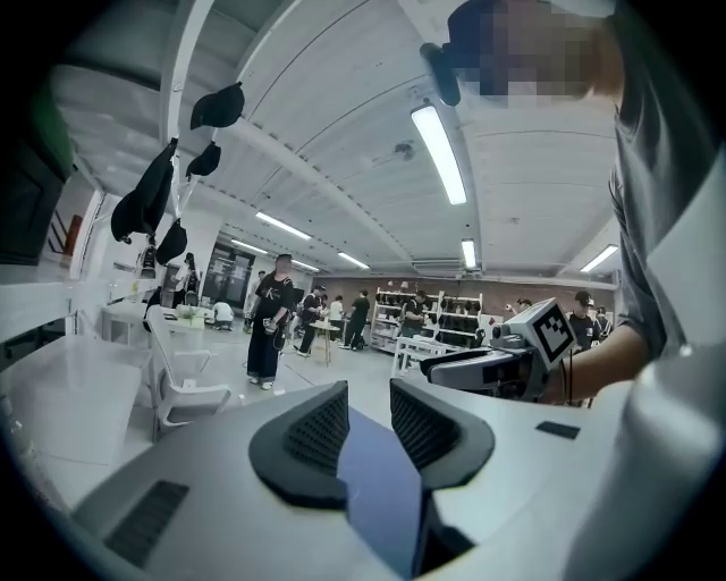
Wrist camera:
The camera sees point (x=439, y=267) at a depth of 4.34 metres.
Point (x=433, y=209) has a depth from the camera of 2.48 metres.
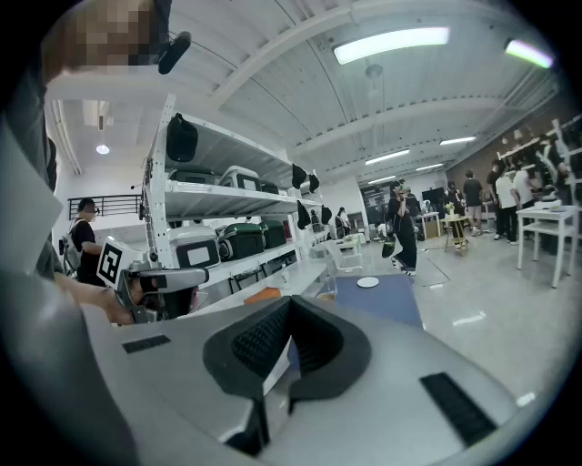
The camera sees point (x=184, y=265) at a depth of 0.57 metres.
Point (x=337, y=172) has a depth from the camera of 4.30 metres.
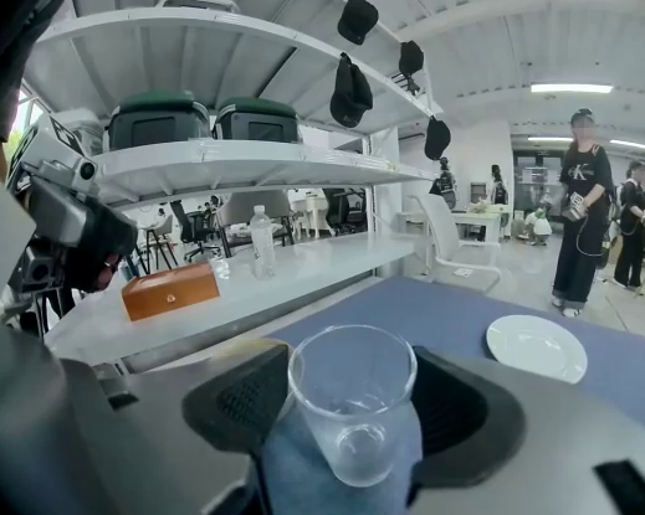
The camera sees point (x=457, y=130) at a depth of 3.20 metres.
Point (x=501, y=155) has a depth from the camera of 2.72 metres.
